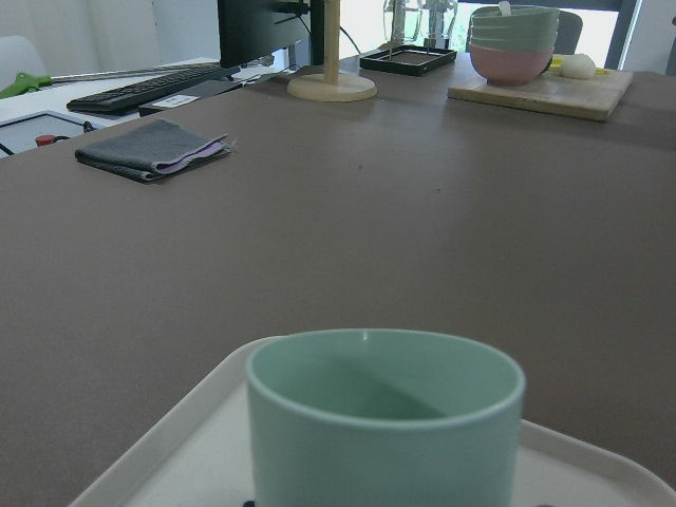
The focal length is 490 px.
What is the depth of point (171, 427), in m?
0.226
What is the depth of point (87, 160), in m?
0.522
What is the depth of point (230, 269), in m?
0.356
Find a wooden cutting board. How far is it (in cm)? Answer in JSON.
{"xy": [589, 99], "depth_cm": 72.8}
